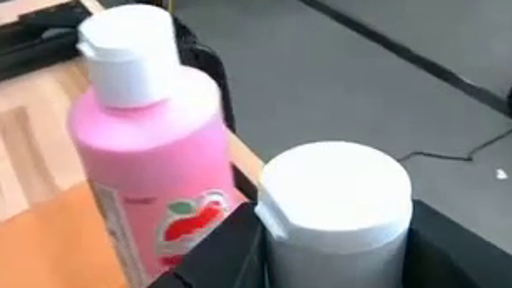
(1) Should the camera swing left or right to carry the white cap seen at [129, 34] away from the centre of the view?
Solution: Right.
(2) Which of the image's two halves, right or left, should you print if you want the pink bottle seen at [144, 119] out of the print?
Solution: Right.
